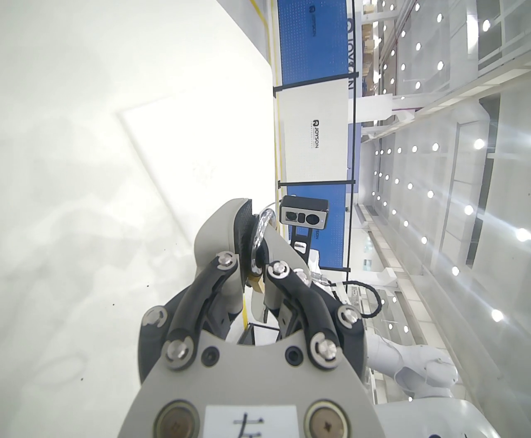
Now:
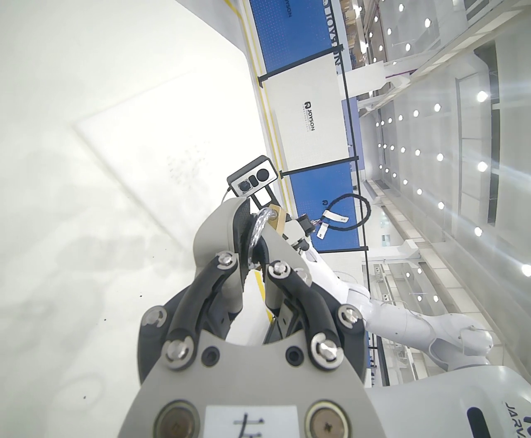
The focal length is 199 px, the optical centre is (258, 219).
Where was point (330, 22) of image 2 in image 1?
[350, 47]
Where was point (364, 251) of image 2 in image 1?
[346, 272]
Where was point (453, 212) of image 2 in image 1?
[434, 248]
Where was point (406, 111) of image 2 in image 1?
[406, 145]
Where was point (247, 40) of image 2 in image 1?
[269, 48]
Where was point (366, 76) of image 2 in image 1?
[374, 105]
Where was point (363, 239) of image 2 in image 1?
[346, 260]
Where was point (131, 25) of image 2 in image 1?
[182, 24]
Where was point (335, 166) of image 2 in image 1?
[332, 185]
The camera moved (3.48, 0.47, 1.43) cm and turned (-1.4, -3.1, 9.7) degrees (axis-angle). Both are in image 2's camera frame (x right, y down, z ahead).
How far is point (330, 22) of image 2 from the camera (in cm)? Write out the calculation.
Match in image 1: (350, 47)
Lens distortion: too large to triangulate
Estimated depth ≈ 231.3 cm
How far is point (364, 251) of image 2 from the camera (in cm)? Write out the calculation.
Match in image 1: (346, 272)
Lens distortion: small
Without the rotation = (346, 272) rotated by (1.4, 3.1, -9.7) degrees = (366, 251)
Disparity in x = 366 - 364 = 2 px, too small to triangulate
Estimated depth ≈ 316.6 cm
